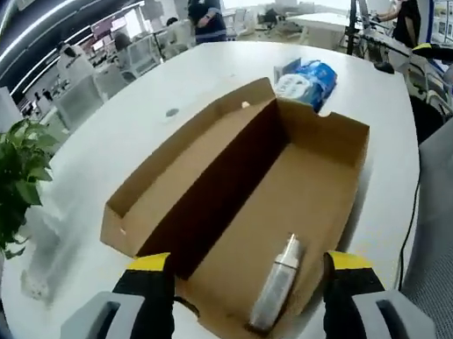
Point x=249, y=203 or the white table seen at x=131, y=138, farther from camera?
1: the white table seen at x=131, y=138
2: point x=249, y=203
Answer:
1
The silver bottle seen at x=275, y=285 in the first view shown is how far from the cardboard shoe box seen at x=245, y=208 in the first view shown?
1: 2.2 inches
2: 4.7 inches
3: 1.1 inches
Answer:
2
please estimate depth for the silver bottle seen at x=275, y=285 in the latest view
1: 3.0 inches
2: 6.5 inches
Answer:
2
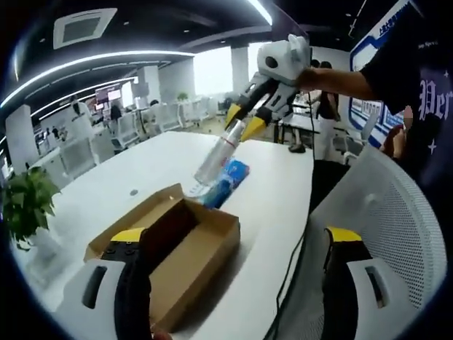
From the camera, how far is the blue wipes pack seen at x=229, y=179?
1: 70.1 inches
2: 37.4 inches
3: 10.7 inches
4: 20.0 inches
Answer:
4
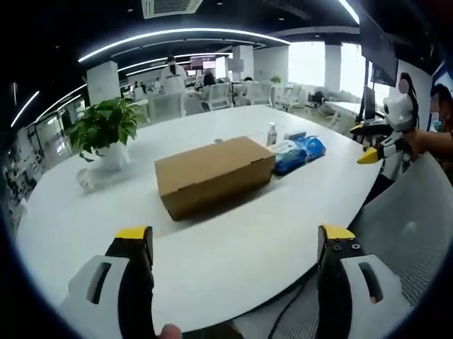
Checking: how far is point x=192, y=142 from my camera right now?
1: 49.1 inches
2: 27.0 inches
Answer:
2
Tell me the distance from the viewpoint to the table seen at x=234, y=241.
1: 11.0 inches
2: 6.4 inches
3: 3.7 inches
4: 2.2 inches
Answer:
1
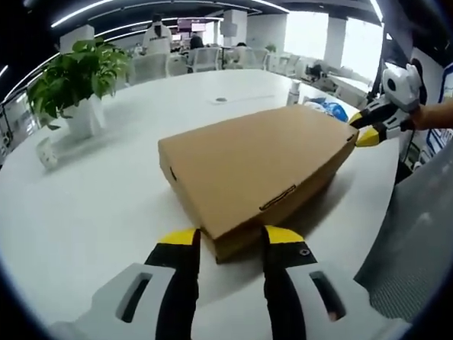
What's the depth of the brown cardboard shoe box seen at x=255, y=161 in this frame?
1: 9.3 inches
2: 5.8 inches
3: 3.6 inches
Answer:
2
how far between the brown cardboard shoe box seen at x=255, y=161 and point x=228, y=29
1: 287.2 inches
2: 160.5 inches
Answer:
2
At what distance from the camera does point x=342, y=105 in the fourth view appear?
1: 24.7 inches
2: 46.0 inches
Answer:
1
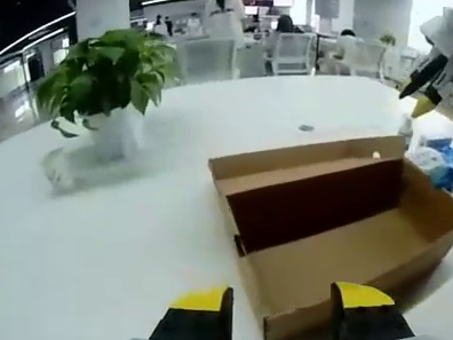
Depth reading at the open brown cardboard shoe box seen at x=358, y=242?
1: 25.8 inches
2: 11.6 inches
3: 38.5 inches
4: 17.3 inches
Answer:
2
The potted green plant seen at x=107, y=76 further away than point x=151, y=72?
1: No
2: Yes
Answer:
1
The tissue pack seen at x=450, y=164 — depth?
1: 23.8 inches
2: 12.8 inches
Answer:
2
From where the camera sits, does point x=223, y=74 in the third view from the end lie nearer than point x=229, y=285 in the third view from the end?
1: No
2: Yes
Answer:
1
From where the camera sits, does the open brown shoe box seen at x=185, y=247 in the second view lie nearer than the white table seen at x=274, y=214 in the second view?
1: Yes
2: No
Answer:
1
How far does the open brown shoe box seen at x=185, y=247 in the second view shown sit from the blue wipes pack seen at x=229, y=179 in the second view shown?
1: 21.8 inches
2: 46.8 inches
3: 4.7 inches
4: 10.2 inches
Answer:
4
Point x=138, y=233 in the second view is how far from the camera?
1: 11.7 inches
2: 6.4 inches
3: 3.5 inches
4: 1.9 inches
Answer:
3
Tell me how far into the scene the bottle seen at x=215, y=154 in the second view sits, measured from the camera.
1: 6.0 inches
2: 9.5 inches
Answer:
2
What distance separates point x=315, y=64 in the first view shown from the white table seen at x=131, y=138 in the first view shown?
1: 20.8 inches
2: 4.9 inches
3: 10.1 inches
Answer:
1
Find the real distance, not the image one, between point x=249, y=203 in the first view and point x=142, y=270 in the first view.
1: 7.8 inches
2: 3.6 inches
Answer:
1
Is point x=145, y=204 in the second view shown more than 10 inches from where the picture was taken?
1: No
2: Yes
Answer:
2
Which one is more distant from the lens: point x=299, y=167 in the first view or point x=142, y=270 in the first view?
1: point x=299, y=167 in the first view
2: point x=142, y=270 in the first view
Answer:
1
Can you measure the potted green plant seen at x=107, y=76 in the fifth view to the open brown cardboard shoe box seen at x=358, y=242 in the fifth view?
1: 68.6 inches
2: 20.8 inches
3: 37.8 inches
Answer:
2
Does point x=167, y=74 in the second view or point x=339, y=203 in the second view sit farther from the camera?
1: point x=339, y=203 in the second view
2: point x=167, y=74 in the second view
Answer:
2
